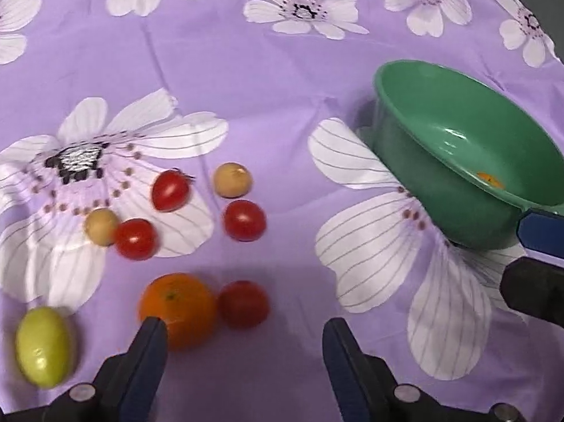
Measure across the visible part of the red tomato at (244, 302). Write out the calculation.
True span ~ 2.8 cm
Edge pixels: (244, 280), (244, 329)
Span in the image = 329 - 280 = 49 px
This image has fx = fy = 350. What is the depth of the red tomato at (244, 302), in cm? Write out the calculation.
Distance = focal length * true span / span in the image = 350 * 2.8 / 49 = 20.0 cm
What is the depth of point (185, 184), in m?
0.25
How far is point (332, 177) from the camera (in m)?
0.27
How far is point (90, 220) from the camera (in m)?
0.22
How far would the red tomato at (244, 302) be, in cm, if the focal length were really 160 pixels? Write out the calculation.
Distance = focal length * true span / span in the image = 160 * 2.8 / 49 = 9.1 cm
